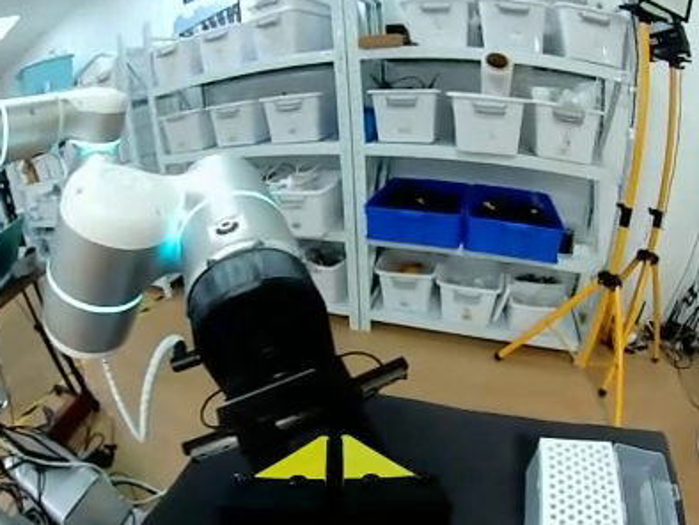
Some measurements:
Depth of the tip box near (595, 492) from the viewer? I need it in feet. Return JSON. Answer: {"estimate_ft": 0.9}
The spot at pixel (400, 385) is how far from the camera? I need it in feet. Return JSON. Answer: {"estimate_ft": 5.2}
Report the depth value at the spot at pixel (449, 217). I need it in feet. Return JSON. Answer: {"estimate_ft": 4.8}
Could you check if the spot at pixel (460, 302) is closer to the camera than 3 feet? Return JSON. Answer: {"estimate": false}
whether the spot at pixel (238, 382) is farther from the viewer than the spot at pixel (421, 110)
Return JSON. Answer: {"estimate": false}
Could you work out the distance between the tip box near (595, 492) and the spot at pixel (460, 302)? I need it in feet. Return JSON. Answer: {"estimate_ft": 4.7}
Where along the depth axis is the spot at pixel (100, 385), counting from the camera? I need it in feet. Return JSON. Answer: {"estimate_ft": 5.2}
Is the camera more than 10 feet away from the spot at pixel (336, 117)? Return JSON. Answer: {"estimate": false}
